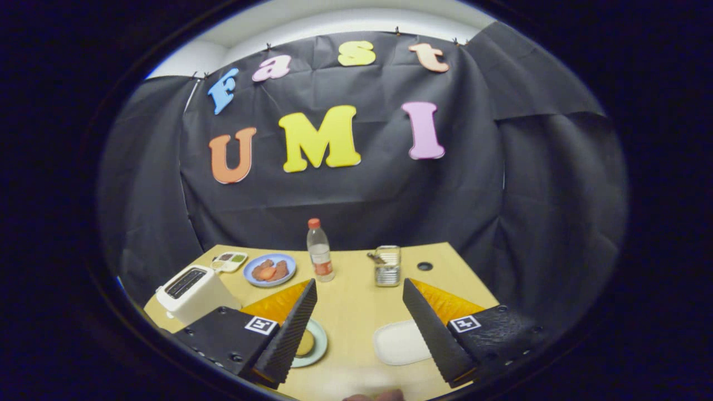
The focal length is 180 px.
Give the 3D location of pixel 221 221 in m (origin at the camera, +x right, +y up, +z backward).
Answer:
(-0.801, -0.118, -0.788)

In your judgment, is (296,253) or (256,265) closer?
(256,265)

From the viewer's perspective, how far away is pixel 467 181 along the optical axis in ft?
2.421

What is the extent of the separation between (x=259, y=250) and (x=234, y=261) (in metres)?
0.160

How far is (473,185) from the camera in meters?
0.733

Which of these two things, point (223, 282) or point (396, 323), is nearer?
point (396, 323)

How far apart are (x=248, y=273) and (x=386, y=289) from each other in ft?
1.622

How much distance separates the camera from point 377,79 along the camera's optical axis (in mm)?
644

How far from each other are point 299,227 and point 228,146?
65.4 cm

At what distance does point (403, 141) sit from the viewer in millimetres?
712

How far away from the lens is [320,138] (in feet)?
2.398

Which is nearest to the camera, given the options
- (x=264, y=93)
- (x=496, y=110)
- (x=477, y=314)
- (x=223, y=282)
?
(x=477, y=314)

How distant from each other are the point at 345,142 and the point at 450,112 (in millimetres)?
526

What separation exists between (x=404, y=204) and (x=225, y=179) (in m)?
0.937

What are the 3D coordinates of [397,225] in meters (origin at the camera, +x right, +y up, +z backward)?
(0.166, -0.118, -0.826)

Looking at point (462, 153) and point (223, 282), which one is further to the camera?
point (462, 153)

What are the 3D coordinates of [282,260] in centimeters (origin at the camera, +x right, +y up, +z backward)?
(-30.7, -25.4, -61.5)

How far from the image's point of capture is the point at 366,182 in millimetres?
771

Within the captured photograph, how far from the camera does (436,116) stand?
66.7 cm

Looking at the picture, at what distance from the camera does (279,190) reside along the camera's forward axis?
0.789m

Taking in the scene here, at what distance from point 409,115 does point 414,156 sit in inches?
8.56

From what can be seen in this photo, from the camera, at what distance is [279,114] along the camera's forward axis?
2.283ft

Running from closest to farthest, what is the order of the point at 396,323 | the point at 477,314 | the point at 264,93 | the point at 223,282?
1. the point at 477,314
2. the point at 396,323
3. the point at 223,282
4. the point at 264,93
